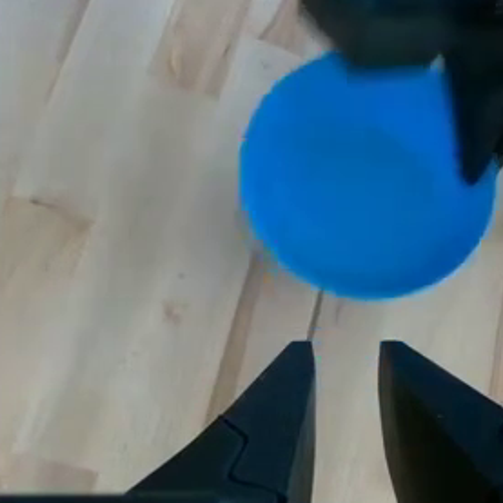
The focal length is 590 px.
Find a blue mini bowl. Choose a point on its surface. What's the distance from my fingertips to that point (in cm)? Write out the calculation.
Where the fingertips would meet: pixel (361, 373), depth ≈ 10.9 cm
Blue mini bowl: pixel (369, 215), depth ≈ 29.6 cm
Forward = object depth - fingertip depth = 29.6 - 10.9 = 18.7 cm
Right of the fingertips ≈ 2.2 cm
Down from the fingertips ≈ -4.7 cm
Straight-line distance = sqrt(forward^2 + right^2 + down^2) = sqrt(18.7^2 + 2.2^2 + (-4.7)^2) = 19.4 cm
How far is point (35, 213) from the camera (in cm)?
31.0
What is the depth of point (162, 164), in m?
0.33
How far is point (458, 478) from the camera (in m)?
0.07
